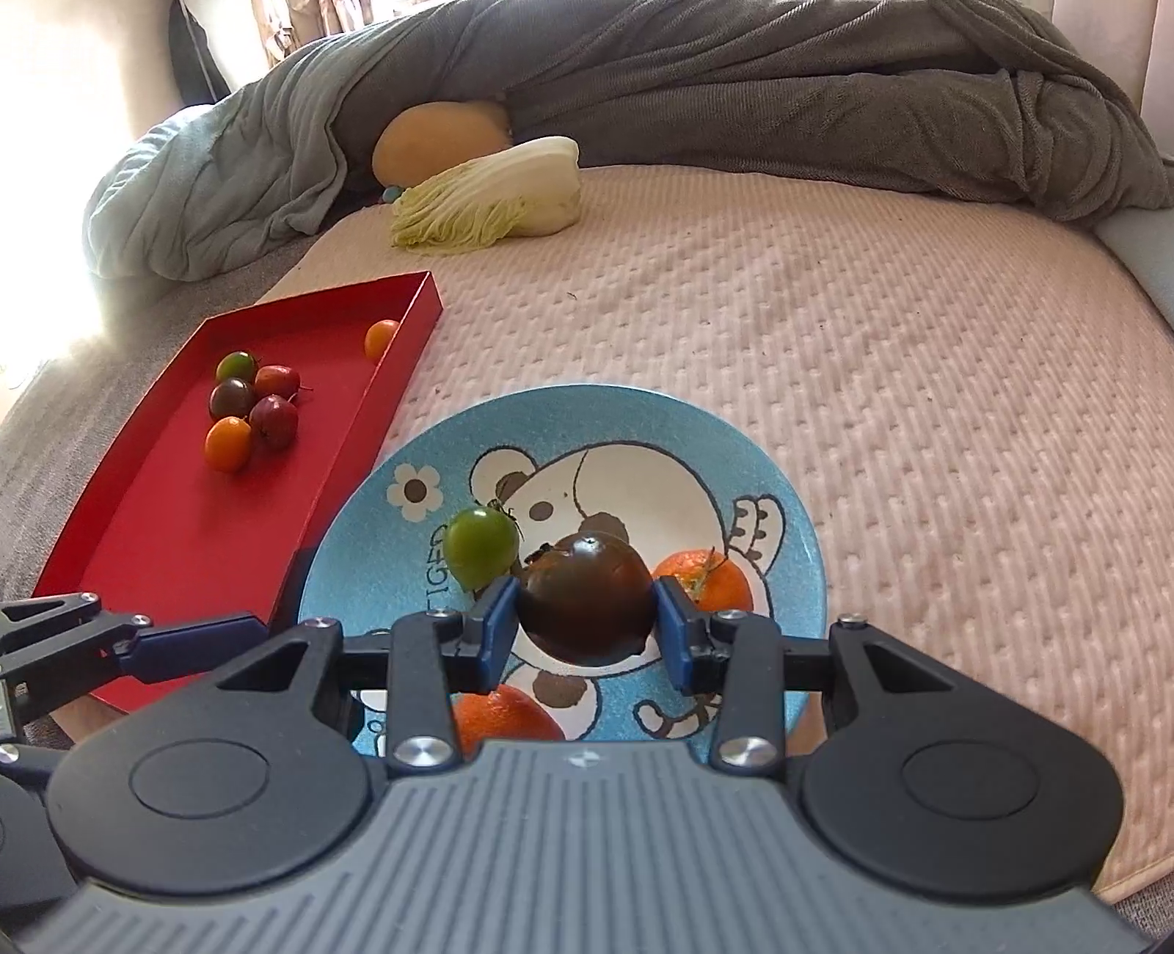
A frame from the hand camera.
(1) From this photo, how wide is the dark brown-green tomato seen at 585,597? Reply in plain English.
Solution: From the image, the width of the dark brown-green tomato seen at 585,597 is estimated at 3.3 cm.
(2) which is nearer, the red tray or the dark brown-green tomato seen at 585,597
Reply in plain English.
Solution: The nearer to the camera, of the red tray and the dark brown-green tomato seen at 585,597, is the dark brown-green tomato.
